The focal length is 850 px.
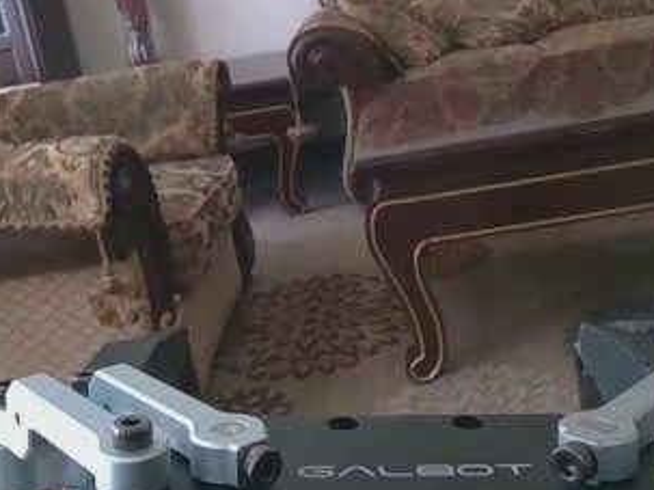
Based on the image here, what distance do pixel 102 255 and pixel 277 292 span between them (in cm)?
106.8

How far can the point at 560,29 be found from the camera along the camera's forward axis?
3.178m

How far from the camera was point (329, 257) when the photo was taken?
2.631m

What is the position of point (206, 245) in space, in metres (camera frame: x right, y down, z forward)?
(-0.257, -0.002, 1.842)

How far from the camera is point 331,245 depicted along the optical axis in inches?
107.46

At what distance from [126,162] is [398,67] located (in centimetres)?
152.6

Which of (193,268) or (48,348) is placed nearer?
(48,348)

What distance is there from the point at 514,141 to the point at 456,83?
0.673 meters

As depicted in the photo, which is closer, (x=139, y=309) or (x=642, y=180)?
(x=139, y=309)

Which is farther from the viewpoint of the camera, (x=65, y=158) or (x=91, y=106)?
(x=91, y=106)

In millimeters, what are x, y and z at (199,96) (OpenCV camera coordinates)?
(-342, -402, 2274)

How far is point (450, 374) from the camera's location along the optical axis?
1.854 metres

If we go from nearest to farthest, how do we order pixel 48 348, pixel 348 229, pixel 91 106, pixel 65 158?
1. pixel 65 158
2. pixel 48 348
3. pixel 91 106
4. pixel 348 229

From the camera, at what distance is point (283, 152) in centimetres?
291.3

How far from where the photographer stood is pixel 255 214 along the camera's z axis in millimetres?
3126

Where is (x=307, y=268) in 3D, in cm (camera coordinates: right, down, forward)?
(-5.7, 6.7, 258.7)

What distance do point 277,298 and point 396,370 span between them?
58.9 cm

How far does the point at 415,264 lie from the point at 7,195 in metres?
0.802

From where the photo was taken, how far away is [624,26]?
296.1 cm

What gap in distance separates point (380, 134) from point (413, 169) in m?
0.183

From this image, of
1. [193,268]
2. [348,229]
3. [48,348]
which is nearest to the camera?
[48,348]

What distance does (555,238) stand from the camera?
2.448m

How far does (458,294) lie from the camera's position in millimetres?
2215
